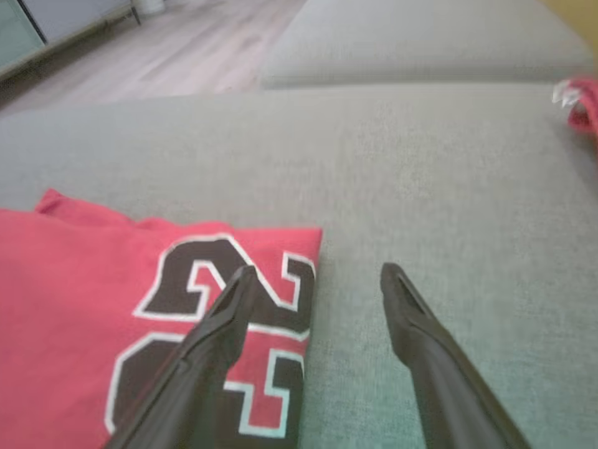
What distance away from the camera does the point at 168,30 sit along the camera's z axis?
233.9cm

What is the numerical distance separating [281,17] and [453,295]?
2.430 meters

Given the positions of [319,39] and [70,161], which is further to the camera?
[319,39]

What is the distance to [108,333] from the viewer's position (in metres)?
0.119

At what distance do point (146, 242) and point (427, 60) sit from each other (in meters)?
0.476

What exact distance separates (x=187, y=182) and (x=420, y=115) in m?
0.203

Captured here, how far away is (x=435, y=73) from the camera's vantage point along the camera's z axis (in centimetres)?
45.5

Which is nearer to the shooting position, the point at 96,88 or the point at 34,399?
the point at 34,399

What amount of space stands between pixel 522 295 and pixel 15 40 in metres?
2.546

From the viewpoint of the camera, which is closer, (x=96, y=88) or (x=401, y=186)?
(x=401, y=186)

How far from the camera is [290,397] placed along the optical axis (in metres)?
0.111

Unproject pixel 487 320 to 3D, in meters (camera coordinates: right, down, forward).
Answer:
(0.089, 0.045, 0.137)

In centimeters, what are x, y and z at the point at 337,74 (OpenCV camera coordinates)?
(6.0, -23.2, 49.2)

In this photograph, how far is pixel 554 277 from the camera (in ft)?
0.476

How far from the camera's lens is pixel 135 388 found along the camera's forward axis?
107 millimetres

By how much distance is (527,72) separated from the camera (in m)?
0.427

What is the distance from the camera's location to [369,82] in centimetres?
48.4

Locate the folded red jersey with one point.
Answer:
(40, 299)
